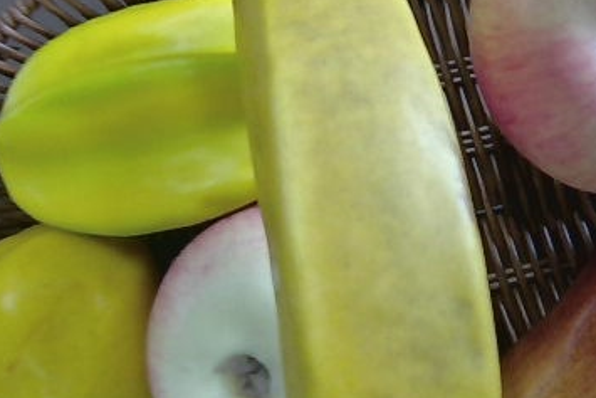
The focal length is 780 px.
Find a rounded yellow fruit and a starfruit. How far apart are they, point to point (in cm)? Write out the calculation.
Rounded yellow fruit: pixel (31, 371), depth ~ 20.5 cm
Starfruit: pixel (120, 140), depth ~ 21.5 cm
Gap in the image plane ~ 6.4 cm
Depth gap = 21.5 - 20.5 = 1.0 cm
Straight-line distance = sqrt(gap in the image plane**2 + depth gap**2) = sqrt(6.4**2 + 1.0**2) = 6.5 cm
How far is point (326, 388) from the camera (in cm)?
10.8
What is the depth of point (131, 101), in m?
0.212
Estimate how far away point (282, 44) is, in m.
0.119
